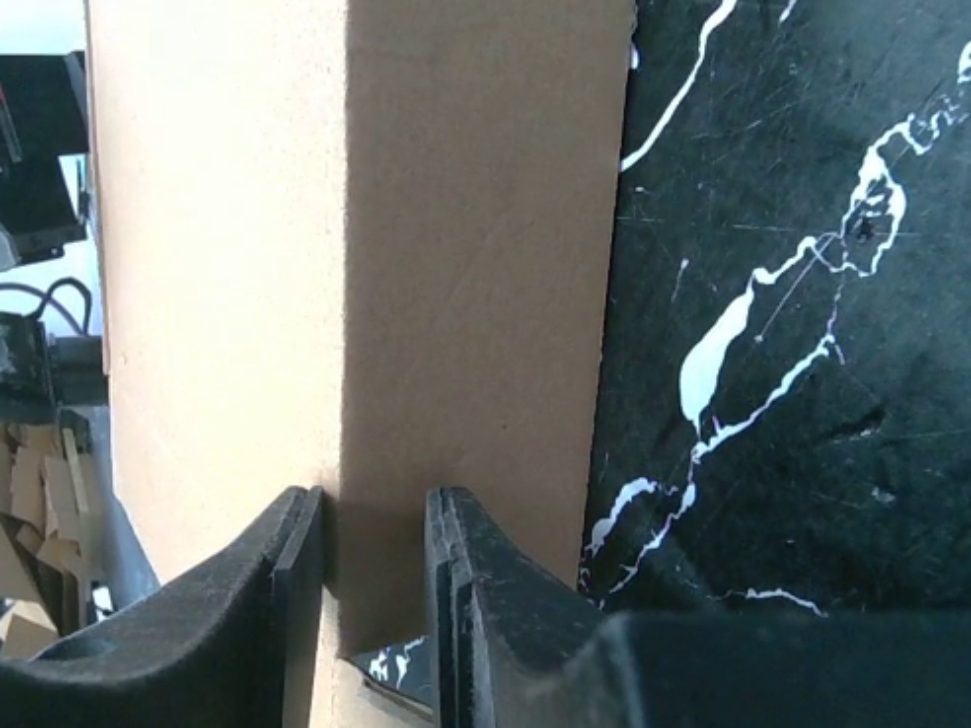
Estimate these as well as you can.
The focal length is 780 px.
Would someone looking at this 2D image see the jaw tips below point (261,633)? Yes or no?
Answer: No.
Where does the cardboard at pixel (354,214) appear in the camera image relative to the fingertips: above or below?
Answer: Above.
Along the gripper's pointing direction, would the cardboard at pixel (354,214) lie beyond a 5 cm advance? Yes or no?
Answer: No.
